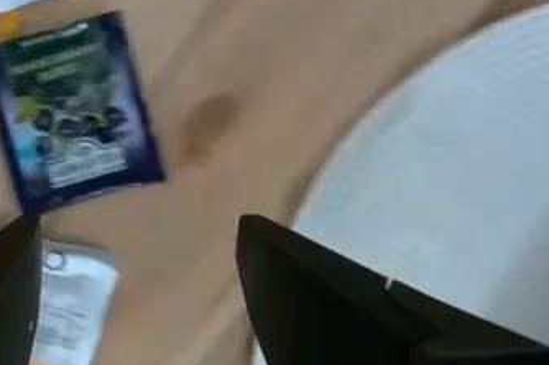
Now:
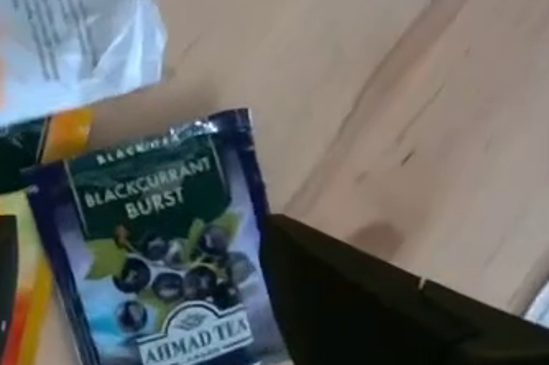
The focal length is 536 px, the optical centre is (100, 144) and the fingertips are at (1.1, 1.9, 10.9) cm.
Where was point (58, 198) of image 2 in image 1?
out of view
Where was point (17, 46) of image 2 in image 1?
out of view
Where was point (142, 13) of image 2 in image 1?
out of view
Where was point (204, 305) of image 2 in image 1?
[91, 140]
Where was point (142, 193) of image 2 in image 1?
[50, 65]
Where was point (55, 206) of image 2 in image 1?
out of view
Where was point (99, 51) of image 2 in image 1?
out of view
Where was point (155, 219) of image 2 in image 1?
[59, 83]
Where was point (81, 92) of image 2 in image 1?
[12, 0]
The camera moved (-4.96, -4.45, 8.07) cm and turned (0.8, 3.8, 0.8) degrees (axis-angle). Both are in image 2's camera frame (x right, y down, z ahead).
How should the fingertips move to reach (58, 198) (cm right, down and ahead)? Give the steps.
Same point in image 1: out of view, so can't triangulate
Depth ≈ 14.9 cm
Right of the camera = (x − centre x) × depth ÷ focal length = (58 − 100) × 14.9 ÷ 536 = -1.2 cm
Down from the camera = (y − centre y) × depth ÷ focal length = (198 − 144) × 14.9 ÷ 536 = 1.5 cm
From the fingertips = (right, down, depth) − fingertips = (-1.2, 1.5, 14.9) − (1.1, 1.9, 10.9) = (-2.3, -0.4, 4.0) cm
Between the fingers? no
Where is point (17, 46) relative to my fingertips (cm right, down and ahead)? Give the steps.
Same point in image 1: out of view, so can't triangulate
Depth ≈ 14.6 cm
Right of the camera = (x − centre x) × depth ÷ focal length = (17 − 100) × 14.6 ÷ 536 = -2.3 cm
Down from the camera = (y − centre y) × depth ÷ focal length = (46 − 144) × 14.6 ÷ 536 = -2.7 cm
From the fingertips = (right, down, depth) − fingertips = (-2.3, -2.7, 14.6) − (1.1, 1.9, 10.9) = (-3.4, -4.6, 3.7) cm
Between the fingers? no
